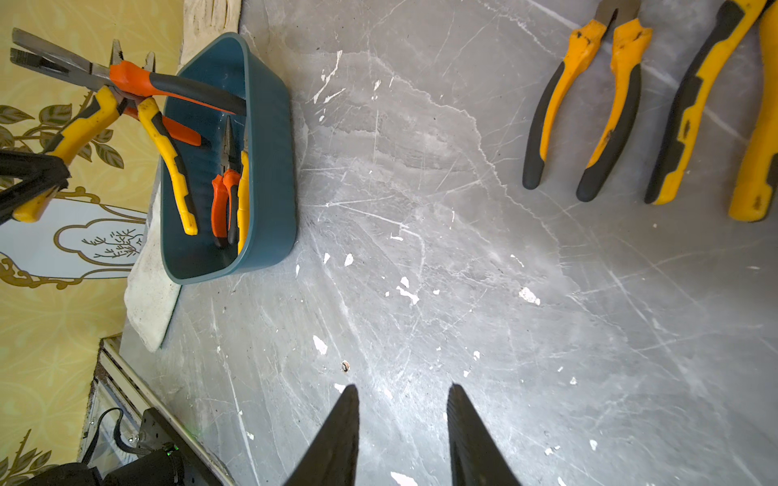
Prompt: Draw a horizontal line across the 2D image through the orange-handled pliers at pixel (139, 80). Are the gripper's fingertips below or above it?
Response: Below

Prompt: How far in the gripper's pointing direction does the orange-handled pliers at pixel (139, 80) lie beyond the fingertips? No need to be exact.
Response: 193 mm

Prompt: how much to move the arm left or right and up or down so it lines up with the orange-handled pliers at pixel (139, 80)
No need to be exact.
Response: Left by 214 mm, up by 100 mm

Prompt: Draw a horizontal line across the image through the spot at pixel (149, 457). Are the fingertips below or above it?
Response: Above

